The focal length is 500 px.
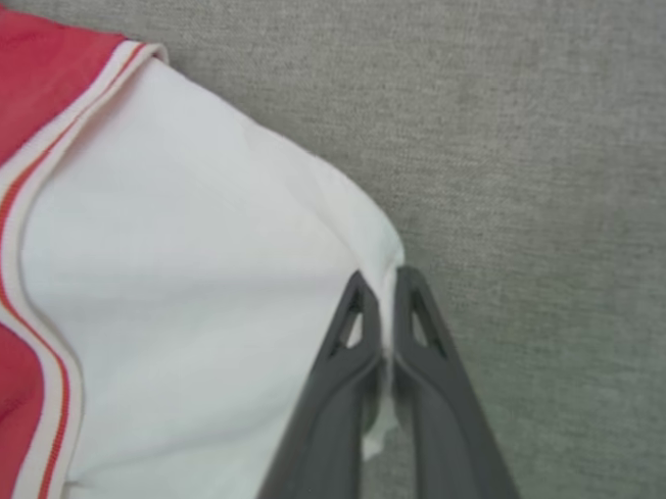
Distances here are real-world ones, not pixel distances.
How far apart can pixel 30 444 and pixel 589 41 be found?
0.640ft

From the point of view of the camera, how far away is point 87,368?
149mm

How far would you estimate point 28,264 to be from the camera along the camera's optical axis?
14.3 cm

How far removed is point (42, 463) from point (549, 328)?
0.487 feet

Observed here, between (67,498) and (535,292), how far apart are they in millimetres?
146

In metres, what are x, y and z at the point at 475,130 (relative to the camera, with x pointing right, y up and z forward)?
(0.038, 0.032, 0.132)

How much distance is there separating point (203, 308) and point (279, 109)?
0.060 metres

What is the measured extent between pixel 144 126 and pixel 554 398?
0.133 meters

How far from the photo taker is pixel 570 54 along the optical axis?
0.422 feet

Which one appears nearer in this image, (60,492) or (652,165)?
(652,165)

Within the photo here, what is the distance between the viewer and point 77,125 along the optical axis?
0.147 m

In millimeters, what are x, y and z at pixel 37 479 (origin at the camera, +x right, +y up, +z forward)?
(-86, -67, 150)

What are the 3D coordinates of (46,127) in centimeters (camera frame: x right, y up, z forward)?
(-8.3, 3.6, 15.3)

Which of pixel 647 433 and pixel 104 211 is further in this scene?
pixel 104 211

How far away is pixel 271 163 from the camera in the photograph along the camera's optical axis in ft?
0.430

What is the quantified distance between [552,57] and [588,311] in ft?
0.225

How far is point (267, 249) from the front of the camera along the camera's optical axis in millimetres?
128

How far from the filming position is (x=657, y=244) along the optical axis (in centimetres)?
11.9

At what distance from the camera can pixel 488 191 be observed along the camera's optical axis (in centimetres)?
13.0

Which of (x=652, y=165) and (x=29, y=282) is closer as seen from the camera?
(x=652, y=165)

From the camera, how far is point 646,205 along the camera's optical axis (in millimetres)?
121
